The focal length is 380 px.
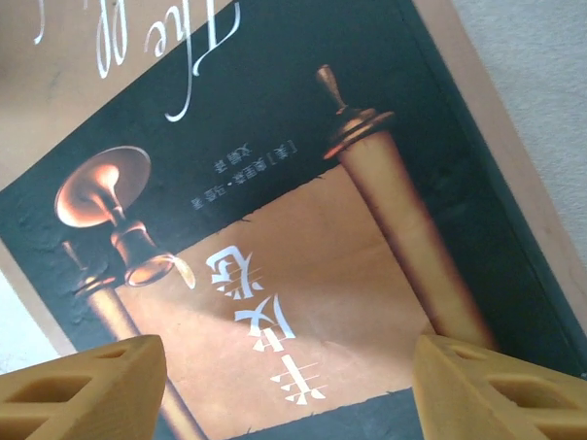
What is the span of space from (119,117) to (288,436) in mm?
103

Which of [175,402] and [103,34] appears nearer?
[103,34]

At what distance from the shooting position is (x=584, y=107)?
0.260 ft

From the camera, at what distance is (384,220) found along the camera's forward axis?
0.285 feet

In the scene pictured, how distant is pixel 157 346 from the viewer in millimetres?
89

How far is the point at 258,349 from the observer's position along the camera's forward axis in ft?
0.353

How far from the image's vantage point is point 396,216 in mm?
86

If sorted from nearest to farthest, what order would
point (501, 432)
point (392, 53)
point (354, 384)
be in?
point (501, 432) < point (392, 53) < point (354, 384)

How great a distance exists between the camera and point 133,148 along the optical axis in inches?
3.96

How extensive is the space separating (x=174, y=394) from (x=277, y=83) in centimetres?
9.9

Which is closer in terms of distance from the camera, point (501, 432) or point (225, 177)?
point (501, 432)

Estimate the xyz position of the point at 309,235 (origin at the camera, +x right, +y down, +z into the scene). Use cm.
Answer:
(0.4, 0.4, 9.3)

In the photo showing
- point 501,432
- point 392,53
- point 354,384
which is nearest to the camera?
point 501,432

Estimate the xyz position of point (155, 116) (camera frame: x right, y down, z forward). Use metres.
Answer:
(-0.035, -0.026, 0.096)

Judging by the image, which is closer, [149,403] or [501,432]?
[501,432]

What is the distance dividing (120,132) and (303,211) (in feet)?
0.176

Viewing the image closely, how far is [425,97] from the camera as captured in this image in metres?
0.080

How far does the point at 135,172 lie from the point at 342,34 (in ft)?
0.209

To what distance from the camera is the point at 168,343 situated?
0.382 ft

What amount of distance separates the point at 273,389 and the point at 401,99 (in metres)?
0.084

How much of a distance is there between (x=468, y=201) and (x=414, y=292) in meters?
0.024

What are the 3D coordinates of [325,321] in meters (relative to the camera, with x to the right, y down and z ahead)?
(0.008, 0.026, 0.099)

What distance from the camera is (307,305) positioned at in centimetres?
9.9
